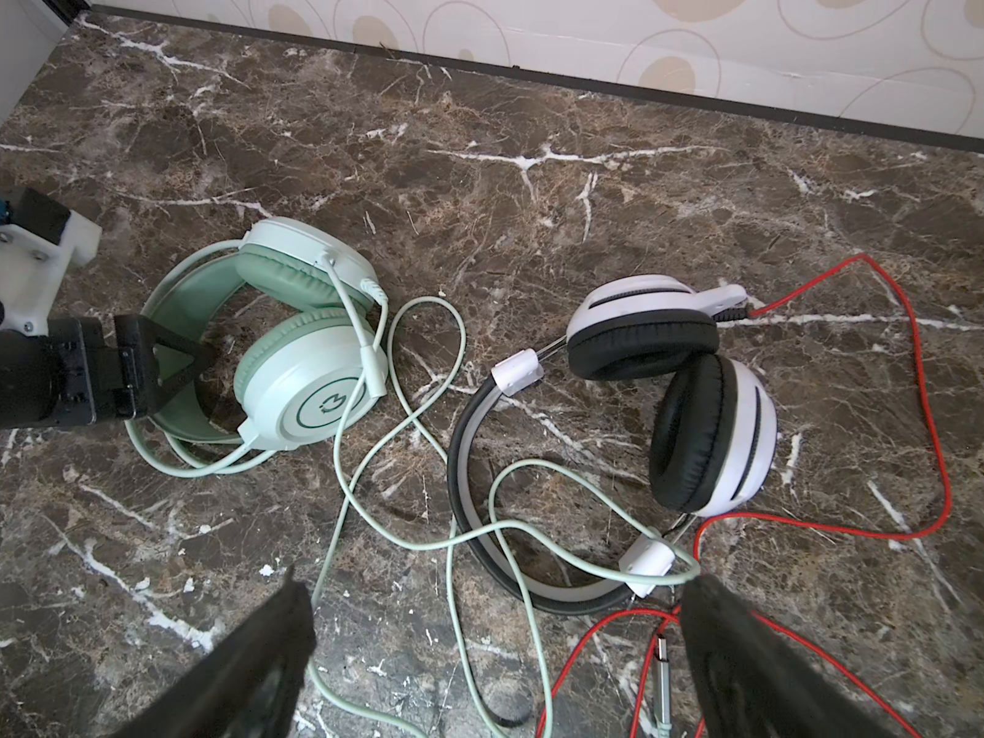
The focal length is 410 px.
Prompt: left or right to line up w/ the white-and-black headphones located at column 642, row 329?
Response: Right

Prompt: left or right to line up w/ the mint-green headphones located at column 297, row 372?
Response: Left

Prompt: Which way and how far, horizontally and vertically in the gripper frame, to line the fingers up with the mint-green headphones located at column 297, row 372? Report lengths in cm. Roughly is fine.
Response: Left: 13 cm, down: 4 cm

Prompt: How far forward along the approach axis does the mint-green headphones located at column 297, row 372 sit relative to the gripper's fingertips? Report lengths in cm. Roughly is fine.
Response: 17 cm

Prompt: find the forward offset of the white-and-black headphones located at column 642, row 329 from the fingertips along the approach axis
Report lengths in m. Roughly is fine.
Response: 0.17 m

